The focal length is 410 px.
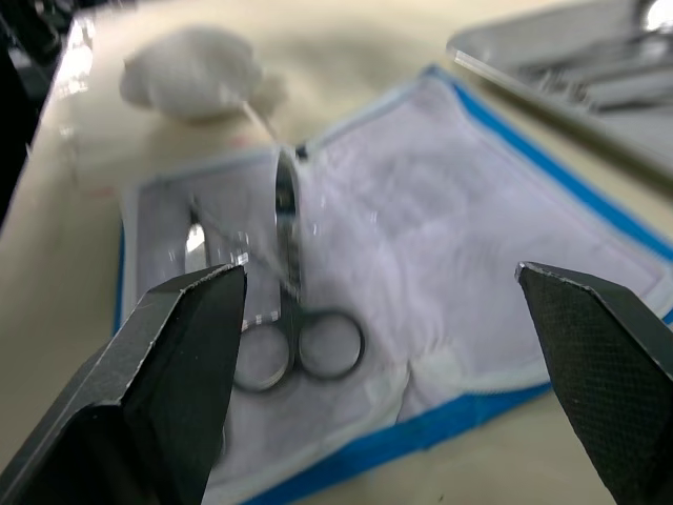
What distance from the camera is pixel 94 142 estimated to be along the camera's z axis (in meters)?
0.292

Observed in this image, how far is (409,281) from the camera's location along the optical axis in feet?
0.516

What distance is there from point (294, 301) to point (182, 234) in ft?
0.242

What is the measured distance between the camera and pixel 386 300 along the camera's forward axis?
5.99 inches

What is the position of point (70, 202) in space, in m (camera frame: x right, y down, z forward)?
(-0.155, -0.027, 0.236)

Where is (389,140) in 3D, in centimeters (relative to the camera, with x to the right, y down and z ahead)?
(2.9, -6.1, 23.2)

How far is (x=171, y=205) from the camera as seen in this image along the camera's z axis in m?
0.217

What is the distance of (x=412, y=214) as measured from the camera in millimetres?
185

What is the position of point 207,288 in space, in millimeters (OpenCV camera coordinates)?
(-24, 7, 77)

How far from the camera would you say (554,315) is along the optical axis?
0.085 meters

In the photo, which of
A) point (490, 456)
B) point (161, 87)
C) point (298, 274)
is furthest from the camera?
point (161, 87)

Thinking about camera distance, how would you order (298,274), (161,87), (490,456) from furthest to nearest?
(161,87) > (298,274) > (490,456)

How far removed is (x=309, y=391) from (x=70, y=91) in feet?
1.284

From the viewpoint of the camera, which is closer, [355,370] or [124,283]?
[355,370]

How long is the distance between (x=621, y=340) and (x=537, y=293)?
0.090 feet

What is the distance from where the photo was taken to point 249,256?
17.8 cm

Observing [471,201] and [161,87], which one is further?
[161,87]

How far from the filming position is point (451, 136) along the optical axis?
226mm

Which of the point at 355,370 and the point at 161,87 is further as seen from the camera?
the point at 161,87

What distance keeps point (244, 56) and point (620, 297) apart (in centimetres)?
25.9

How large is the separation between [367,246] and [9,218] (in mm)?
207

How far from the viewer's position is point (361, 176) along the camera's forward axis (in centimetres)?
21.1

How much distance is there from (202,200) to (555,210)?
169 mm
